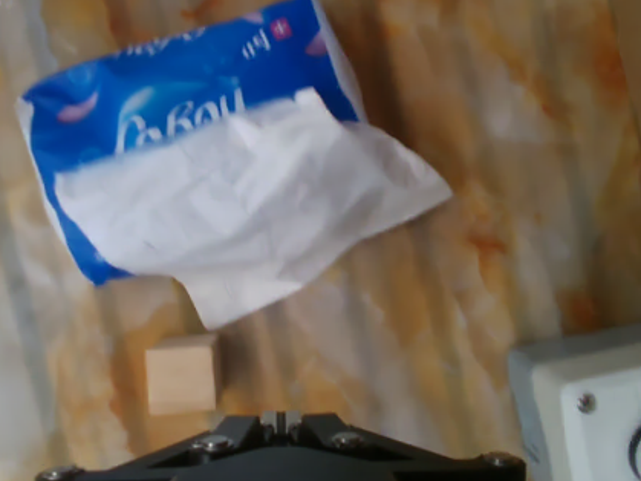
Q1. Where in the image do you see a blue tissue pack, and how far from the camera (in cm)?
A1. 196,146, 28.2 centimetres

